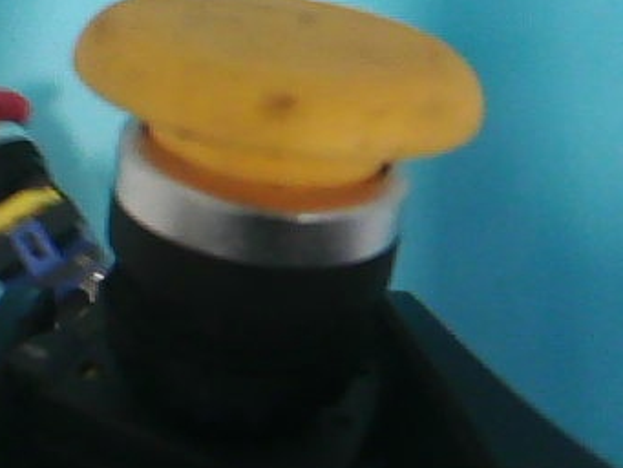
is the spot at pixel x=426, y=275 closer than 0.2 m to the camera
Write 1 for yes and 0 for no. 0
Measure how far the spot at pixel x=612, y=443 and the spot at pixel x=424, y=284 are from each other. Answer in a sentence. The distance separating the spot at pixel x=612, y=443 and the spot at pixel x=424, y=284 is roughly 0.066 m.
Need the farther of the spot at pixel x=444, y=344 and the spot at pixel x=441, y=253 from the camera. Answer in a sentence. Between the spot at pixel x=444, y=344 and the spot at pixel x=441, y=253, the object deeper in the scene is the spot at pixel x=441, y=253.
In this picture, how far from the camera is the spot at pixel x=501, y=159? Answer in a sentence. From the viewpoint of this photo, the spot at pixel x=501, y=159 is 0.302 m away.
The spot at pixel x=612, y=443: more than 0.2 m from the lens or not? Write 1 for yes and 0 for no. 1
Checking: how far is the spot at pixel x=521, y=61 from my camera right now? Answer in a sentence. From the lens, the spot at pixel x=521, y=61 is about 0.315 m away.
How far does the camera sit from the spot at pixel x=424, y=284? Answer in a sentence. The spot at pixel x=424, y=284 appears at a camera distance of 0.286 m.
